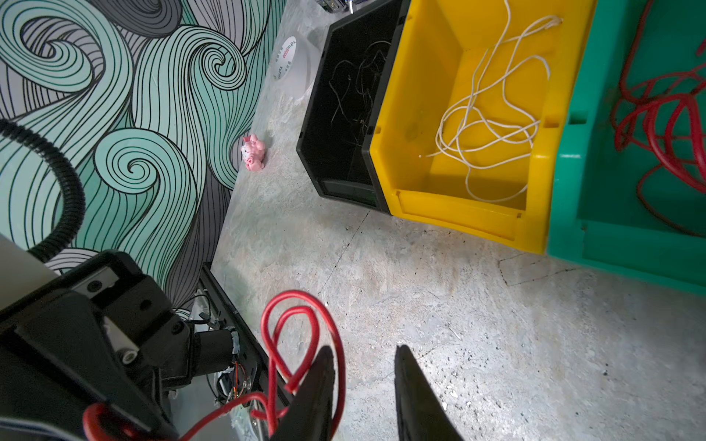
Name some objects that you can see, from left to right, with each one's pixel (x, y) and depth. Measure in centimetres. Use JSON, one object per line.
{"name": "pink toy figurine", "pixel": [253, 150], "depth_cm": 50.2}
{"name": "white tape roll", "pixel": [295, 66], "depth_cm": 42.5}
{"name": "black plastic bin", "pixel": [359, 53], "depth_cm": 29.5}
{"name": "black wire", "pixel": [373, 66], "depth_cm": 31.0}
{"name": "yellow plastic bin", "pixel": [442, 43], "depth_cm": 21.4}
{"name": "white cable", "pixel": [507, 133], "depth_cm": 20.2}

